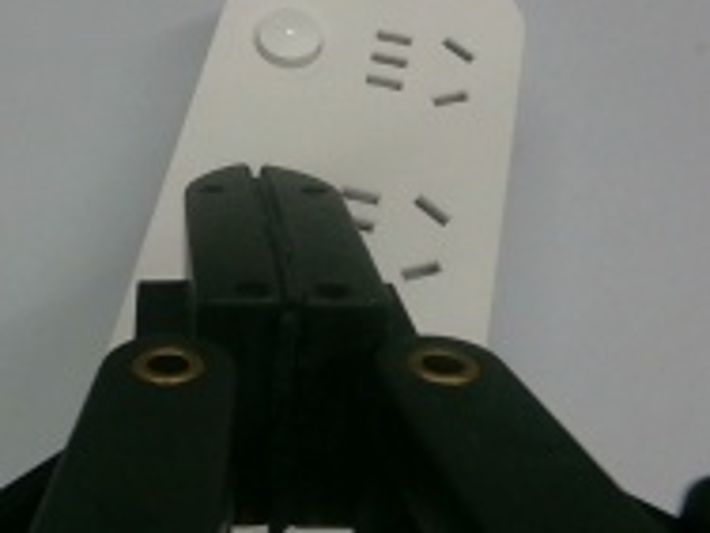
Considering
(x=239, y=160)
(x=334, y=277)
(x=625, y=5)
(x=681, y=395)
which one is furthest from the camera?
(x=625, y=5)

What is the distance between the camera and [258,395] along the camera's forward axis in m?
0.08

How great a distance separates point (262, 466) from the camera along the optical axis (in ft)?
0.28

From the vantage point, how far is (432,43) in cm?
19.2

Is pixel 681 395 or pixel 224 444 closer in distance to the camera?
pixel 224 444

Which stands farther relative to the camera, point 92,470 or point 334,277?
point 334,277

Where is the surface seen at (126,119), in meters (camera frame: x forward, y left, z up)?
(0.205, 0.059, 0.038)

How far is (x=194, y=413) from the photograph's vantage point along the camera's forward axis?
2.72 inches

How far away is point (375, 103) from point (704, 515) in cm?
12.8

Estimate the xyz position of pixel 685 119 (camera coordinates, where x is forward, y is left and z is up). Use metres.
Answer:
(0.231, -0.083, 0.038)

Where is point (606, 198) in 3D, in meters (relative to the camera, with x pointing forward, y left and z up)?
(0.216, -0.060, 0.017)

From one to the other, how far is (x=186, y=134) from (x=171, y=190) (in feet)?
0.05

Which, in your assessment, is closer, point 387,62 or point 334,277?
point 334,277

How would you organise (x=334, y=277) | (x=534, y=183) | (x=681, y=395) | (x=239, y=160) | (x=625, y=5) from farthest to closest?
1. (x=625, y=5)
2. (x=534, y=183)
3. (x=681, y=395)
4. (x=239, y=160)
5. (x=334, y=277)

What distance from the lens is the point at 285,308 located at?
83mm

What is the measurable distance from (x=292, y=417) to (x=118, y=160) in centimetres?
13.2

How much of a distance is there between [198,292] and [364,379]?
0.02 meters

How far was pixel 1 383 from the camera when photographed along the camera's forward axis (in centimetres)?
16.9

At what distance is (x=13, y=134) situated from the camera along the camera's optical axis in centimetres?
19.8

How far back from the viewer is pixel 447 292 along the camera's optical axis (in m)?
0.16

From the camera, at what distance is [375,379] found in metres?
0.08

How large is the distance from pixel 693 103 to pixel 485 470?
19.2 centimetres
